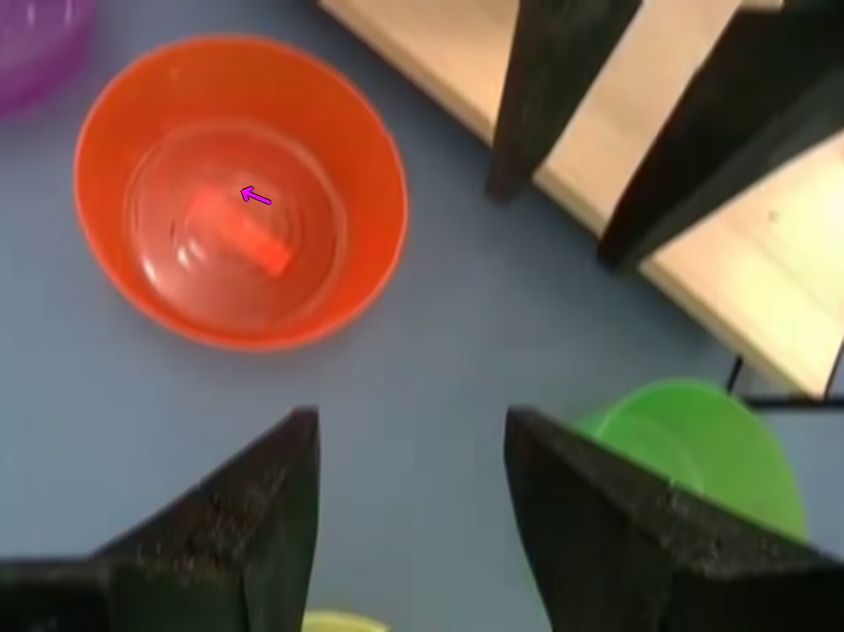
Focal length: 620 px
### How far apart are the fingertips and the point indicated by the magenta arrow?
17.6 centimeters.

